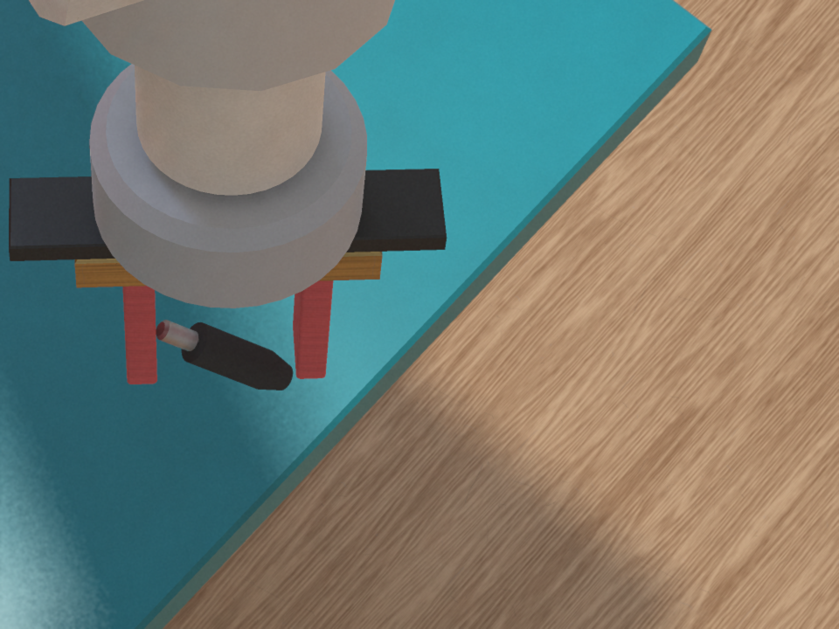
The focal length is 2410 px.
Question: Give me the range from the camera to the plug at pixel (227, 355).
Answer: 2.0 feet

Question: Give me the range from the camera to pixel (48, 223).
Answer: 1.9 feet

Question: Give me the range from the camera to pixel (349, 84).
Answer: 2.9 feet

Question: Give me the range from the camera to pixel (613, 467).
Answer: 5.1 feet

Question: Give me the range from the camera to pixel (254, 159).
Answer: 1.7 feet

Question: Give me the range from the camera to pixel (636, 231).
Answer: 5.3 feet

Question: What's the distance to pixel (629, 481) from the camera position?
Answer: 5.1 feet

